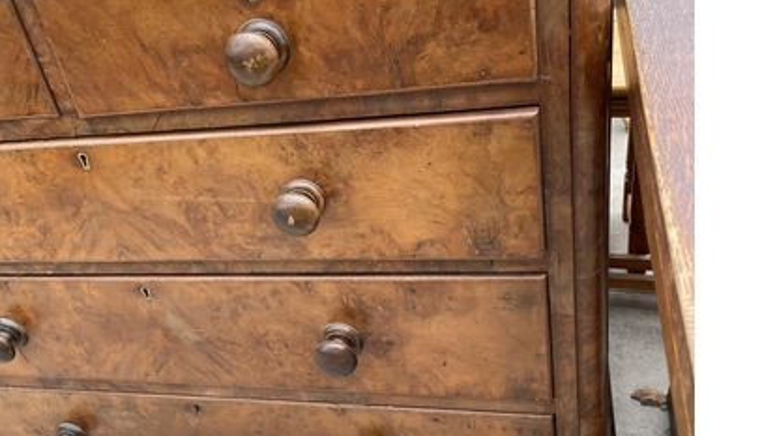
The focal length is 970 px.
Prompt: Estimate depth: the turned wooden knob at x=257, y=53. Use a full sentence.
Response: The turned wooden knob at x=257, y=53 lies at roughly 78.4 cm from the camera.

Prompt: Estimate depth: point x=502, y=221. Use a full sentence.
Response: Point x=502, y=221 lies at roughly 87.2 cm from the camera.

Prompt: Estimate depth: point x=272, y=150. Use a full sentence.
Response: Point x=272, y=150 lies at roughly 88.7 cm from the camera.

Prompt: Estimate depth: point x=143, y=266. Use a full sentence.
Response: Point x=143, y=266 lies at roughly 100.6 cm from the camera.

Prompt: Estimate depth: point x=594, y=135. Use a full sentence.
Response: Point x=594, y=135 lies at roughly 82.5 cm from the camera.

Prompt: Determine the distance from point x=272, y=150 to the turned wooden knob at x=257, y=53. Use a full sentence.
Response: Going straight from point x=272, y=150 to the turned wooden knob at x=257, y=53 covers 12.5 cm.

